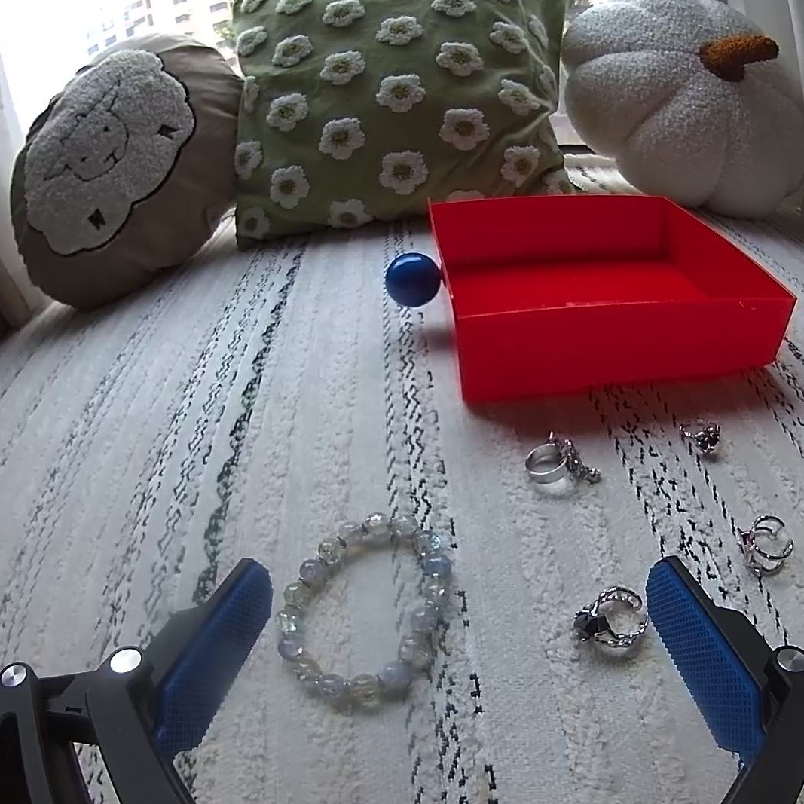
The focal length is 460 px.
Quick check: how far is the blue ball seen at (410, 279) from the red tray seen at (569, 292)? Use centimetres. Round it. The Euclidean distance from the blue ball seen at (410, 279) to the red tray seen at (569, 292) measures 12 cm.
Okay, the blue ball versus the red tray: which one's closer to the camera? In this photo, of the blue ball and the red tray, the one closer to the camera is the blue ball.
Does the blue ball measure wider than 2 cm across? yep
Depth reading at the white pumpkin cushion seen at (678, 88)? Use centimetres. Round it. Along the camera's viewing axis, the white pumpkin cushion seen at (678, 88) is 35 cm out.
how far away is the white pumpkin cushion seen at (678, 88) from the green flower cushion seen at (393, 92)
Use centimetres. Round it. Between the green flower cushion seen at (393, 92) and the white pumpkin cushion seen at (678, 88), the distance is 30 cm.
